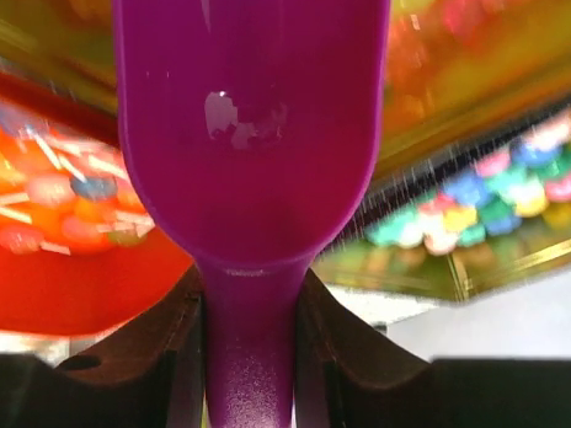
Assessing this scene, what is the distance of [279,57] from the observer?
9.6cm

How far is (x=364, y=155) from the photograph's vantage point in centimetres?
10.5

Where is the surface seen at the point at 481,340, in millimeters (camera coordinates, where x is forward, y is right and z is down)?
(570, 225, 145)

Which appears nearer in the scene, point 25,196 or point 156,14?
point 156,14

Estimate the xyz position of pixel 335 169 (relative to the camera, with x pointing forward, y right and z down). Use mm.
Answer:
(104, 11, -10)

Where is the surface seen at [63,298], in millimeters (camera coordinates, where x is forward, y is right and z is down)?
(277, -131, 50)

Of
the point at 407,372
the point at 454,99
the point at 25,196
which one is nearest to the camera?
the point at 407,372

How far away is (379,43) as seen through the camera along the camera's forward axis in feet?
0.322

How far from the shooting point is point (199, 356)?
3.97 inches

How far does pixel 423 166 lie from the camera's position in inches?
7.39

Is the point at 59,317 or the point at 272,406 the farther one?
the point at 59,317

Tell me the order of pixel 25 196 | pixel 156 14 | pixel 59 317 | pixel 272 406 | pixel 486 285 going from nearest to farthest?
pixel 156 14, pixel 272 406, pixel 25 196, pixel 59 317, pixel 486 285

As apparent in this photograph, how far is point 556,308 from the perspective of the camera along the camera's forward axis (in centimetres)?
51.6

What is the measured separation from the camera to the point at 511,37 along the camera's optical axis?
164mm

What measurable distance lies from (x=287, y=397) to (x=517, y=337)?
0.498 m

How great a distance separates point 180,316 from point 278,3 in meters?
0.065

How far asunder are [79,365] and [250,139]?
55 millimetres

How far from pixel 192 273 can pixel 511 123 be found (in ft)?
0.364

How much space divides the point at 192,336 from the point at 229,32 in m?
0.059

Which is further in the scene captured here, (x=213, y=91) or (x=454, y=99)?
(x=454, y=99)

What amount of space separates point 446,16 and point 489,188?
136 mm

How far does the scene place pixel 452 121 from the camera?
0.547 feet

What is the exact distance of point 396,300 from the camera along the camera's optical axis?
51.9 cm
